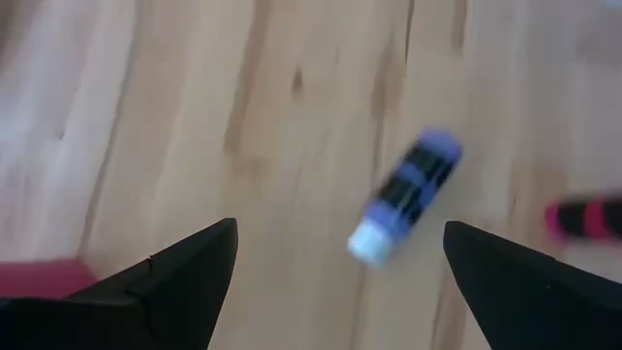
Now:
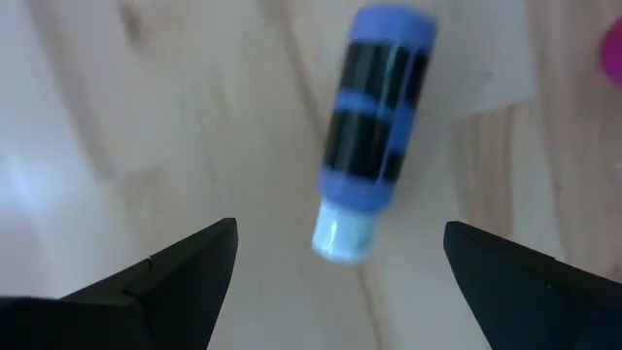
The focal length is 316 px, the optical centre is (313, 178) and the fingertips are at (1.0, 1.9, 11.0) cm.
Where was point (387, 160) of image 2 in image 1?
[413, 210]
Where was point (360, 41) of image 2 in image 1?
[419, 147]
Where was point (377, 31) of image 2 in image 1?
[431, 145]
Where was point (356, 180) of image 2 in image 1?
[392, 210]
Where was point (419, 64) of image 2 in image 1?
[447, 170]
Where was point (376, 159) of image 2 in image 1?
[408, 205]
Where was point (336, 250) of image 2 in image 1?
[364, 250]
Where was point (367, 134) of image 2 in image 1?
[407, 188]
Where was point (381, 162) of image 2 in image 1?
[409, 208]
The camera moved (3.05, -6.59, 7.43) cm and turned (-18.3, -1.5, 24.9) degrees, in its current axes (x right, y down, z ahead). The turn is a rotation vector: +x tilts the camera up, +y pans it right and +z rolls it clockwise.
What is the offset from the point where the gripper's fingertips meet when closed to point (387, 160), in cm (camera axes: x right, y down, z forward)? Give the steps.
In image 1: (413, 210)
Lens distortion: small
Without the rotation = (413, 210) rotated by (18.3, 1.5, -24.9) degrees = (408, 61)
Shift in y = 61 - 160 = -99 px
Pixels from centre = 61 - 178 = -117 px
Depth = (focal length * move down - pixels from centre * move ahead) / shift = (316 * (-6.59) - (-117) * 7.43) / (-99) = (-2082.44 - (-869.31)) / (-99) = -1213.13 / (-99) = 12.3 cm
Right of the camera = (x - centre x) * depth / focal length = (387 - 313) * 12.3 / 316 = 2.9 cm
Down from the camera = (y - centre y) * depth / focal length = (160 - 178) * 12.3 / 316 = -0.7 cm
Offset = (right, down, depth) - fingertips = (2.9, -0.7, 12.3) - (1.0, 1.9, 11.0) = (1.9, -2.6, 1.3) cm
Would the fingertips close on that exact spot? no
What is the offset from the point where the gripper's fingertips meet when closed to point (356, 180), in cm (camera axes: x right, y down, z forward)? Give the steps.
In image 1: (392, 210)
Lens distortion: small
Without the rotation = (392, 210) rotated by (18.3, 1.5, -24.9) degrees = (388, 71)
Shift in y = 71 - 180 = -109 px
Pixels from centre = 71 - 178 = -107 px
Depth = (focal length * move down - pixels from centre * move ahead) / shift = (316 * (-6.59) - (-107) * 7.43) / (-109) = (-2082.44 - (-795.01)) / (-109) = -1287.43 / (-109) = 11.8 cm
Right of the camera = (x - centre x) * depth / focal length = (356 - 313) * 11.8 / 316 = 1.6 cm
Down from the camera = (y - centre y) * depth / focal length = (180 - 178) * 11.8 / 316 = 0.1 cm
Offset = (right, down, depth) - fingertips = (1.6, 0.1, 11.8) - (1.0, 1.9, 11.0) = (0.6, -1.8, 0.8) cm
Would the fingertips close on that exact spot? maybe
